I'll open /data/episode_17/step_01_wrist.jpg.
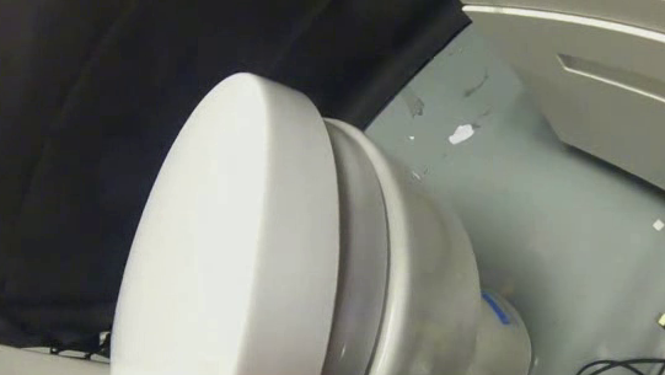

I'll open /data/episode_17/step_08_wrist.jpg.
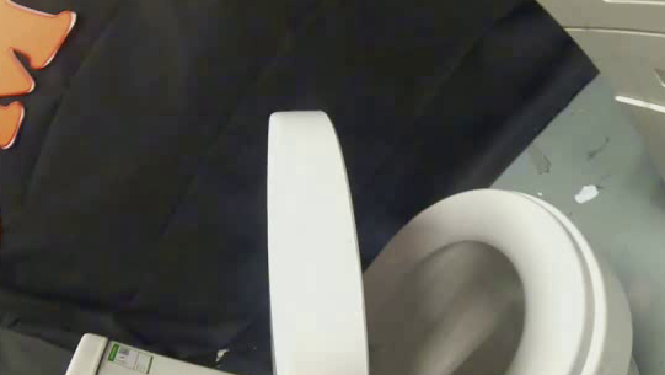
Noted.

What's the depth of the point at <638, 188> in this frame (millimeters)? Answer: ~673 millimeters.
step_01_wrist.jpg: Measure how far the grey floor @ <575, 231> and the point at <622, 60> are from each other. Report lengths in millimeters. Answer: ~359 millimeters.
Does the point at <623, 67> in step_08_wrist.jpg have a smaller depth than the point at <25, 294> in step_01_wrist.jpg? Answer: Yes.
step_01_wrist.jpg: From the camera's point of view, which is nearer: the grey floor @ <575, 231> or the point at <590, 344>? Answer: The point at <590, 344>.
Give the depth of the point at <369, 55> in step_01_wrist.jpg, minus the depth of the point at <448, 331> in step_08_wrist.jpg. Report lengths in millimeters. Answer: 588 millimeters.
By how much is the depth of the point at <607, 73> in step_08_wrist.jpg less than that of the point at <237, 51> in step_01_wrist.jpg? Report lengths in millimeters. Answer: 511 millimeters.
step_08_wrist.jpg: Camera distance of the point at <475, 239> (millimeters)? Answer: ~400 millimeters.
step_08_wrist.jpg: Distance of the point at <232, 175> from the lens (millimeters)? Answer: ~990 millimeters.
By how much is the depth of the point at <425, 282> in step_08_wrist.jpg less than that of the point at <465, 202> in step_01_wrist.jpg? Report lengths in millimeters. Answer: 239 millimeters.
